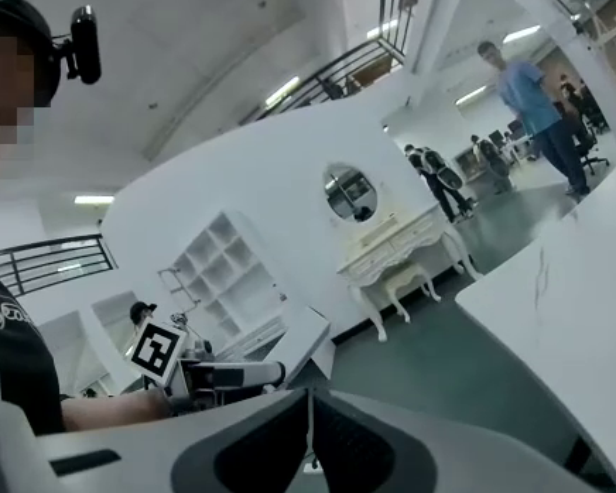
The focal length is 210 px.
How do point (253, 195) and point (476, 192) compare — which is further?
point (476, 192)

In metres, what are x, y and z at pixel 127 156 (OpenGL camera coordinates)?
(-4.553, 2.505, -4.508)

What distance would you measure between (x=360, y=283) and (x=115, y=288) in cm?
354.7

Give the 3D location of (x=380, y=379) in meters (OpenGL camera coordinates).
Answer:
(0.506, -0.897, -1.239)

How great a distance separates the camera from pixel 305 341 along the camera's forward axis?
0.249 meters

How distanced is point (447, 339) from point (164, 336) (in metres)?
1.529

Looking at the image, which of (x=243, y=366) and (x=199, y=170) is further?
(x=199, y=170)

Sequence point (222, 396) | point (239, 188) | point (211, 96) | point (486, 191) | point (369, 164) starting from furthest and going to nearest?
point (211, 96) > point (486, 191) > point (239, 188) > point (369, 164) > point (222, 396)

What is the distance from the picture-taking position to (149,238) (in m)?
2.546

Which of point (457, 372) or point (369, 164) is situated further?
point (369, 164)

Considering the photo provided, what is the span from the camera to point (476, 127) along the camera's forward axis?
4198mm

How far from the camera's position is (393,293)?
5.512 ft

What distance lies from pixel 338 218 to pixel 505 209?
2.549 meters

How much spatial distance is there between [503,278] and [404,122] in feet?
17.269

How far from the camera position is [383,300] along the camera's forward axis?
204.9cm

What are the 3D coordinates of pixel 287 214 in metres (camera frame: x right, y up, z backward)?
(-0.206, 0.330, -2.178)

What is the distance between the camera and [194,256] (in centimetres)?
227.9

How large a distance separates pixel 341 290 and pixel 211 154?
2.090 metres

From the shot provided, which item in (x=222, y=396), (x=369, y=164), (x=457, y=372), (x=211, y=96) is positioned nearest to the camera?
(x=222, y=396)

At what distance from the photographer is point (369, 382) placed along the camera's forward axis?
1284 millimetres

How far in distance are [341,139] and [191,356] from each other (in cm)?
221.0

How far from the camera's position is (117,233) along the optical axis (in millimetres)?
2713

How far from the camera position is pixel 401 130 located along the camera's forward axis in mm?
4348
